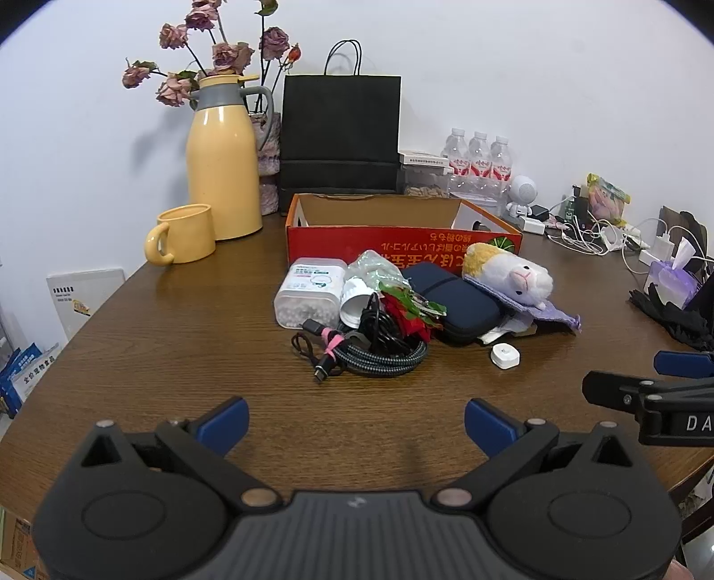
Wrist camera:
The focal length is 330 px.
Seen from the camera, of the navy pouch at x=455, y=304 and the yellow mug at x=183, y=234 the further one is the yellow mug.
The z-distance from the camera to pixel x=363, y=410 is 9.5 inches.
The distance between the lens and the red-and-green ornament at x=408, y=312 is 11.1 inches.
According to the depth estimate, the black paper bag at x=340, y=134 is 24.5 inches from the camera.
